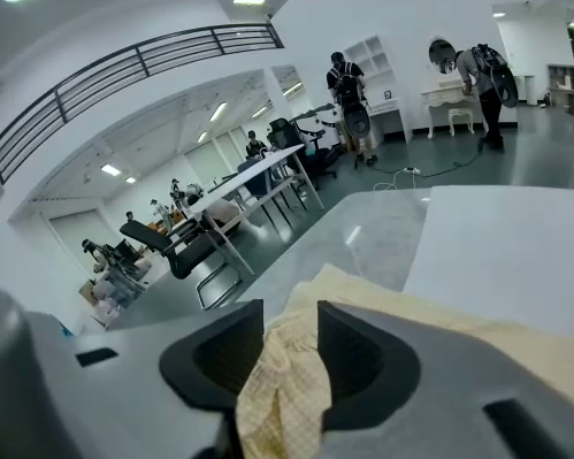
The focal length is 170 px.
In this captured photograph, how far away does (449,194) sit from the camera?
240 millimetres

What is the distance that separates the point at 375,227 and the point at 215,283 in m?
1.760

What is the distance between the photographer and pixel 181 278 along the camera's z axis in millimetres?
1218

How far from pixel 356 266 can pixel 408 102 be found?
11.571 feet

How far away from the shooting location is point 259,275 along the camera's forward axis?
148.6cm

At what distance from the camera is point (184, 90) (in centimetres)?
206.2

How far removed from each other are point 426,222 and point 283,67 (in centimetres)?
452.4

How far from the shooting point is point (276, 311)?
24.3 centimetres

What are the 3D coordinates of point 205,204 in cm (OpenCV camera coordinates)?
(-64.5, -19.4, 128.7)

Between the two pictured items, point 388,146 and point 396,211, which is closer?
point 396,211

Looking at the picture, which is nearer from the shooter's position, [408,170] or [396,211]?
[396,211]

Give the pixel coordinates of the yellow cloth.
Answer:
(282, 387)

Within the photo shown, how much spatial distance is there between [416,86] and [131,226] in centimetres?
415.1

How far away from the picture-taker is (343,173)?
7.967ft

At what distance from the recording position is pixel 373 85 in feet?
7.596

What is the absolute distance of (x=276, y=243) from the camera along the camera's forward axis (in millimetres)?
1777

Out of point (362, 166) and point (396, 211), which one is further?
point (362, 166)

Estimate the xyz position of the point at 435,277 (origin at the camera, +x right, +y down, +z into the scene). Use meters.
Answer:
(0.174, 0.060, 0.164)
